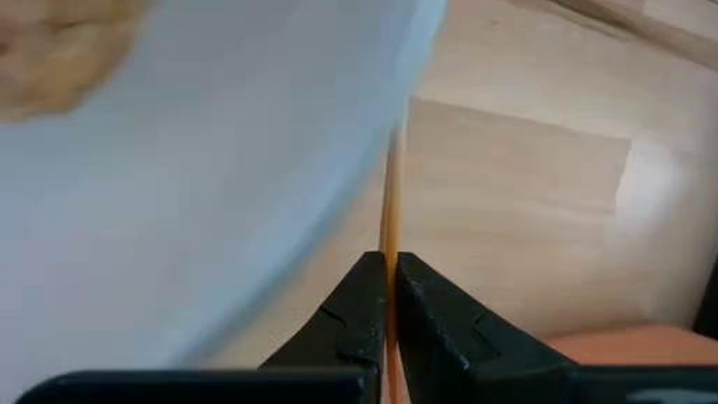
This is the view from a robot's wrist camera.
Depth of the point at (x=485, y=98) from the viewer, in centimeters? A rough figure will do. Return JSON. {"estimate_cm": 14}
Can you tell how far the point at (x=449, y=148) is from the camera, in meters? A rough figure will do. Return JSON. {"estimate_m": 0.14}
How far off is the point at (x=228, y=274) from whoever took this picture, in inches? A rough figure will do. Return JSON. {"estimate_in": 5}
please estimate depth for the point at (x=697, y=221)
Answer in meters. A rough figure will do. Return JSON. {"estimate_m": 0.20}
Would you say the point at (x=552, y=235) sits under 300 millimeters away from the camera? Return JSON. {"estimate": true}
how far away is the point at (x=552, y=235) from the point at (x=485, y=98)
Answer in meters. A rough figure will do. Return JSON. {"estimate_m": 0.06}
